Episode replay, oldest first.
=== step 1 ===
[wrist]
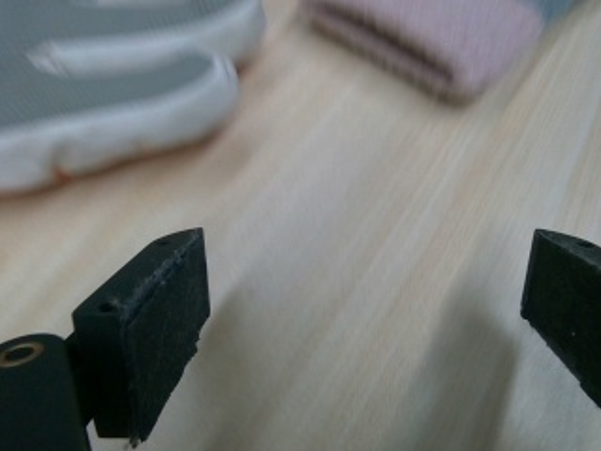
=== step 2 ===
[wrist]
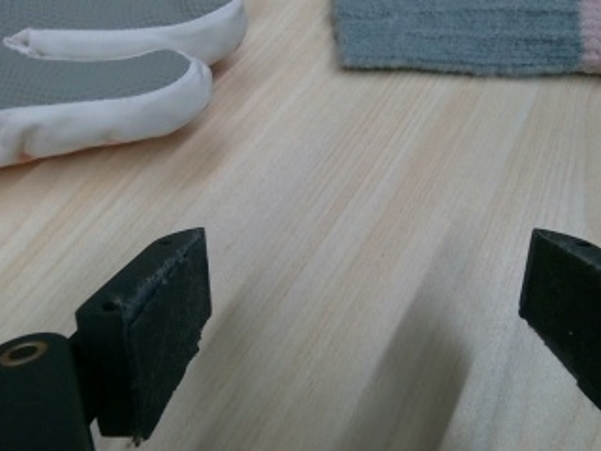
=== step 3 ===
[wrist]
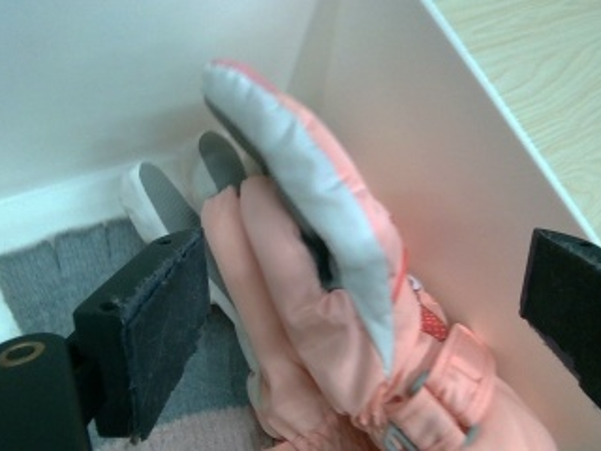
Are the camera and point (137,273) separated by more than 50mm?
Yes
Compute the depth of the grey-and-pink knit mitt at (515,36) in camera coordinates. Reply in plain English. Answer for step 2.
Seen from the camera, the grey-and-pink knit mitt at (515,36) lies at a depth of 158mm.
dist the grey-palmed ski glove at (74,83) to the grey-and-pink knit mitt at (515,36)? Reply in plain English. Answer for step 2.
The Euclidean distance from the grey-palmed ski glove at (74,83) to the grey-and-pink knit mitt at (515,36) measures 159mm.
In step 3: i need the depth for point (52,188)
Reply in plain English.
Along the camera's viewing axis, point (52,188) is 233mm out.
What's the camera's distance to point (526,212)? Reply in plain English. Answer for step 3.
The z-distance from the camera to point (526,212) is 155mm.
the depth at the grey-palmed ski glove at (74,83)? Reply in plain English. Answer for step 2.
In camera coordinates, the grey-palmed ski glove at (74,83) has a depth of 119mm.
